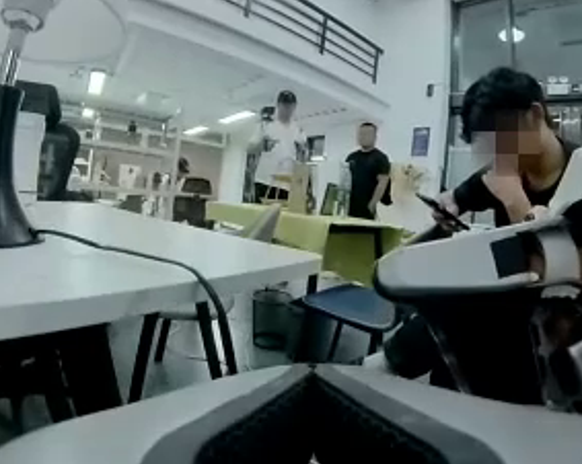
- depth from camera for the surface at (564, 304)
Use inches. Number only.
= 5.2
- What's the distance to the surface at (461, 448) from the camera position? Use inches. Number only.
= 2.1
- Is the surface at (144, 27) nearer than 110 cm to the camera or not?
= nope
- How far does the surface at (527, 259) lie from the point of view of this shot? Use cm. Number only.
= 12.7
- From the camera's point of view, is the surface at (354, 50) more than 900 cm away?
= nope
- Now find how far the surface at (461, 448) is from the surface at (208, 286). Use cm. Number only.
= 17.3
